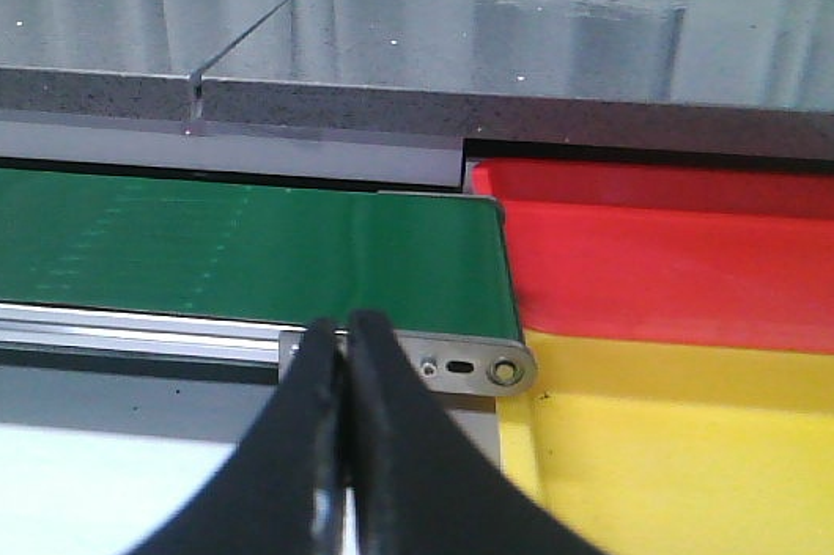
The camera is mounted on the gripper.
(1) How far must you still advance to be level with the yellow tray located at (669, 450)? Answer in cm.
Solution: about 20.6 cm
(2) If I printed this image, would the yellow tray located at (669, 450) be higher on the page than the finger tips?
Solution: no
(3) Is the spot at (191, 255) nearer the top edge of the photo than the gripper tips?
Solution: yes
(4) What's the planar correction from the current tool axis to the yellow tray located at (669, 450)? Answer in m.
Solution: right by 0.154 m, down by 0.189 m
